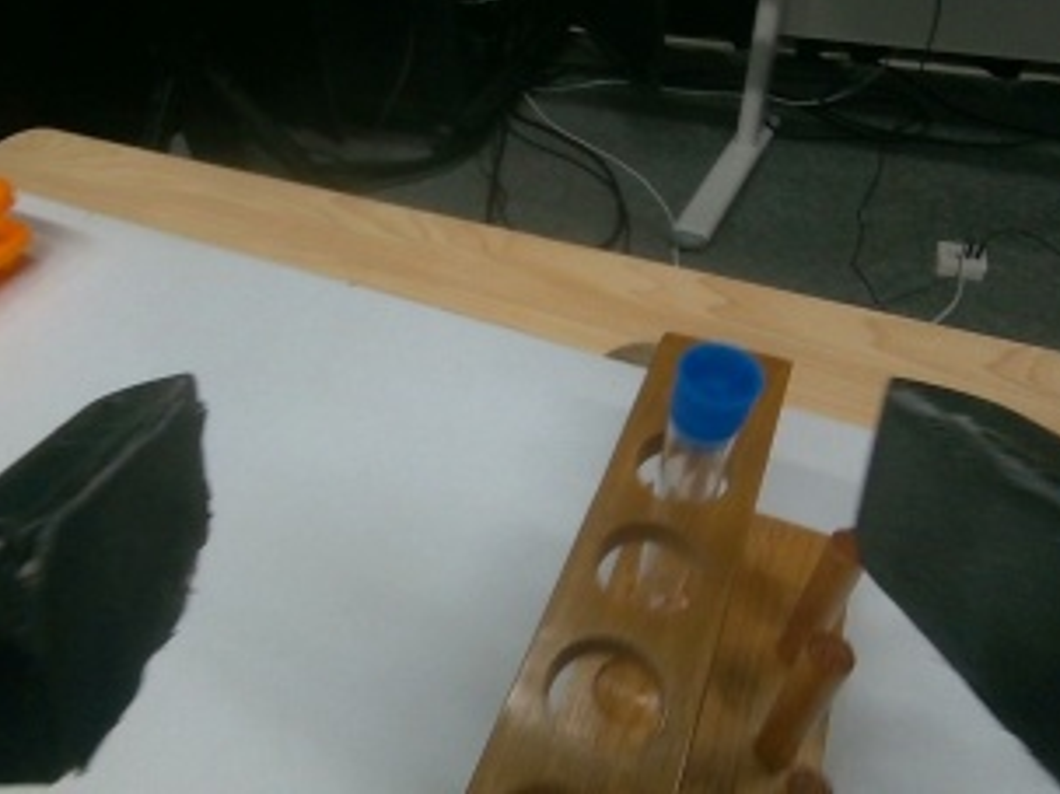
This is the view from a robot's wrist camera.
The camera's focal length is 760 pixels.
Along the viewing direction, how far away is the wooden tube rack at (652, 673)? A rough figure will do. 15 cm
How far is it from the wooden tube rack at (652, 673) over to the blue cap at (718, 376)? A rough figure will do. 6 cm
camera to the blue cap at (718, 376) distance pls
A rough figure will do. 15 cm
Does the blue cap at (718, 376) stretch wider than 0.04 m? no
